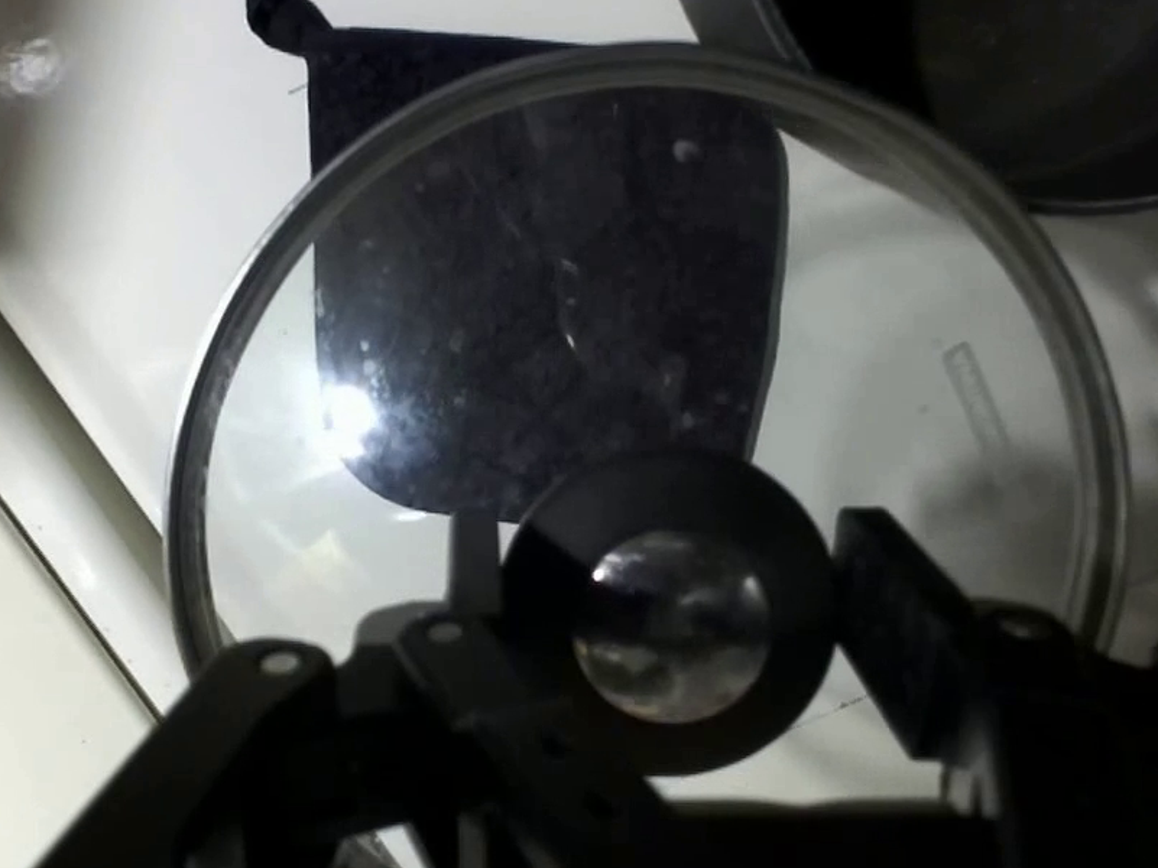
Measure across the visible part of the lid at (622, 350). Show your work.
Physical size ≈ 16.7 cm
Endpoints: (200, 363), (1094, 336)
Size in the image = √((1094 − 200)² + (363 − 336)²) = 894 px
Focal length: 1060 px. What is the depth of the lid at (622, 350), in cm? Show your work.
Distance = focal length × physical size / size in the image = 1060 × 16.7 / 894 = 19.8 cm
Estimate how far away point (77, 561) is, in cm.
40.2
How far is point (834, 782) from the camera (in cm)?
42.7
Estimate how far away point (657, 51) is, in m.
0.193
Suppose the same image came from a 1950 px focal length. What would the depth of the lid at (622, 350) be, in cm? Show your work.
Distance = focal length × physical size / size in the image = 1950 × 16.7 / 894 = 36.4 cm
